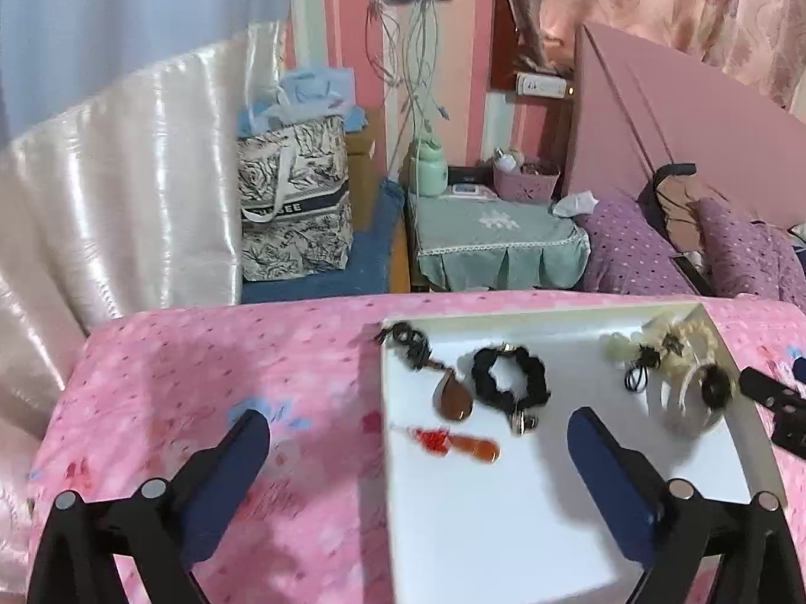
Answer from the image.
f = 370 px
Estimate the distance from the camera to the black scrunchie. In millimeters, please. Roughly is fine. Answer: 283
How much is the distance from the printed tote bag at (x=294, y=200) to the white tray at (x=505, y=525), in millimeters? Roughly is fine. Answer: 633
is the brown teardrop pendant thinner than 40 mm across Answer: yes
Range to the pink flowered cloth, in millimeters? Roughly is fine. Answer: 253
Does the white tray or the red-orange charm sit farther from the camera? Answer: red-orange charm
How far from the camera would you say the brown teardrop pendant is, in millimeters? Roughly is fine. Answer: 264
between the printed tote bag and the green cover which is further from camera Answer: green cover
